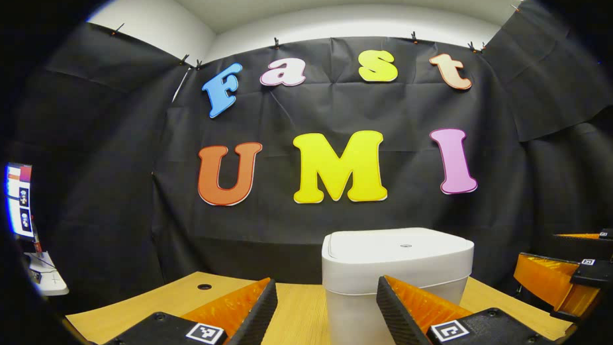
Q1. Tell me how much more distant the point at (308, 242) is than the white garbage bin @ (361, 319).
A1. 471 millimeters

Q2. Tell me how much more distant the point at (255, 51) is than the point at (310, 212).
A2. 251 millimeters

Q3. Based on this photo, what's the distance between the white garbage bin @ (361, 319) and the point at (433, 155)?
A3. 675 millimeters

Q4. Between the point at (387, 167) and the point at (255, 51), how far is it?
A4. 939 millimeters

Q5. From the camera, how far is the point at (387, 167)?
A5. 687 millimeters

